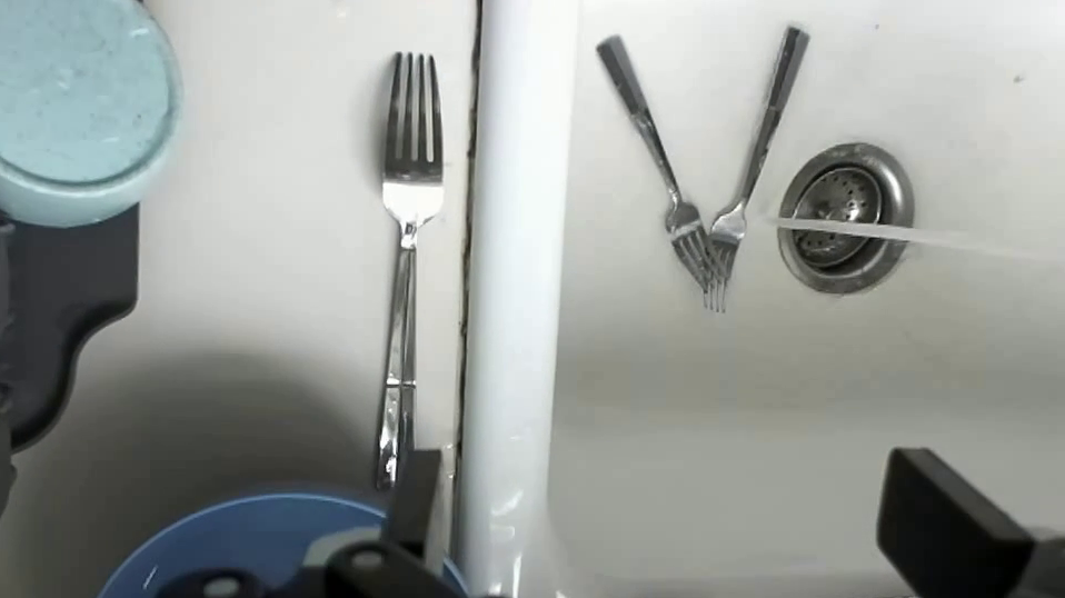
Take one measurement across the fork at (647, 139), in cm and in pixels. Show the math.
Real size ≈ 19.8 cm
Endpoints: (606, 39), (715, 301)
Size in the image = √((715 - 606)² + (301 - 39)²) = 284 px
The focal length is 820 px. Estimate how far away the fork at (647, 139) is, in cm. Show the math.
Depth = focal length · real size / size in the image = 820 · 19.8 / 284 = 57.2 cm
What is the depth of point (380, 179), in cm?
36.5
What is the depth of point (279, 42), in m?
0.34
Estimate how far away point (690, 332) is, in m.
0.60
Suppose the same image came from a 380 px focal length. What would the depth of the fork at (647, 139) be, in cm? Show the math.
Depth = focal length · real size / size in the image = 380 · 19.8 / 284 = 26.5 cm
